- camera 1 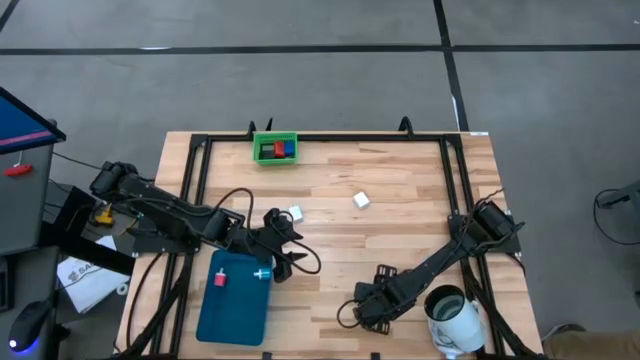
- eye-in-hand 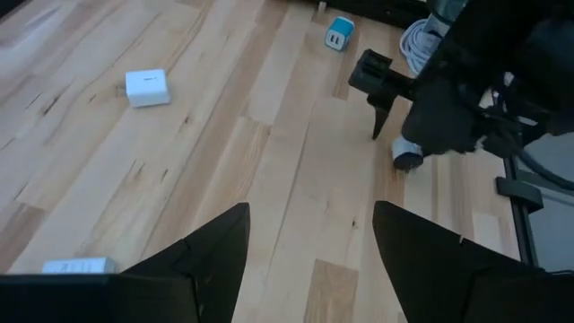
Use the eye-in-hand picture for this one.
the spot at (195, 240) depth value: 73 mm
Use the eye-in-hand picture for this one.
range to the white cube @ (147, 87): 342 mm
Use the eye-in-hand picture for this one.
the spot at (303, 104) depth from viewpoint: 401 mm
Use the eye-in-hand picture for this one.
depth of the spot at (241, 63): 424 mm
